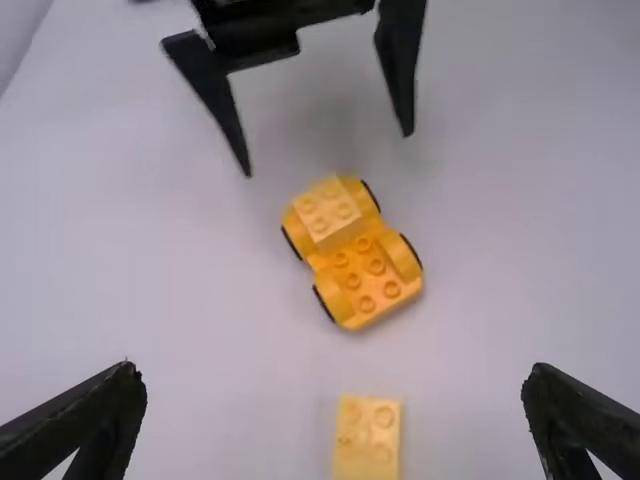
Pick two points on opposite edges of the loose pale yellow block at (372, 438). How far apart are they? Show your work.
True size ≈ 3.3 cm
Edge pixels: (336, 437), (401, 439)
Size in the image = √((401 - 336)² + (439 - 437)²) = 65 px
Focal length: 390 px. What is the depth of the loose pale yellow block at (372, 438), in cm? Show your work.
Distance = focal length × true size / size in the image = 390 × 3.3 / 65 = 19.8 cm
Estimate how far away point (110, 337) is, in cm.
27.6
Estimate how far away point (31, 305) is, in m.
0.309
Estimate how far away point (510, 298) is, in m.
0.217
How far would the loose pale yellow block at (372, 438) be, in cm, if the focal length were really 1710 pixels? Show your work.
Distance = focal length × true size / size in the image = 1710 × 3.3 / 65 = 86.8 cm
